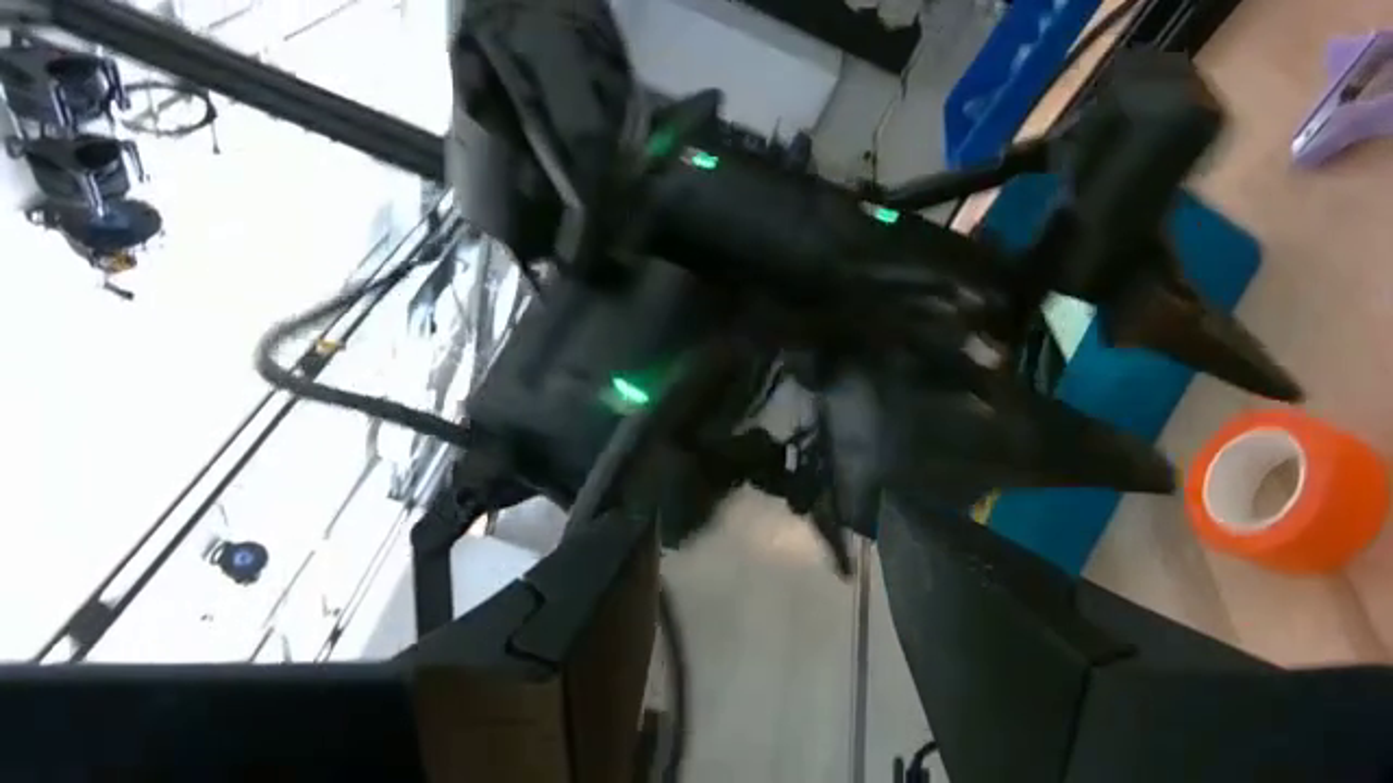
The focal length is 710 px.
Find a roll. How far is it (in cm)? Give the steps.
Position in the image: (1309, 533)
Edges: (1254, 563), (1321, 423)
Apparent size = √((1321 − 1254)² + (563 − 423)²) = 155 px
Physical size ≈ 5.8 cm
Depth = focal length × physical size ÷ apparent size = 710 × 5.8 ÷ 155 = 26.6 cm
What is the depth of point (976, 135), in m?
2.173
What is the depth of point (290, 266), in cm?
324.7
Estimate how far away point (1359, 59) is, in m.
0.312
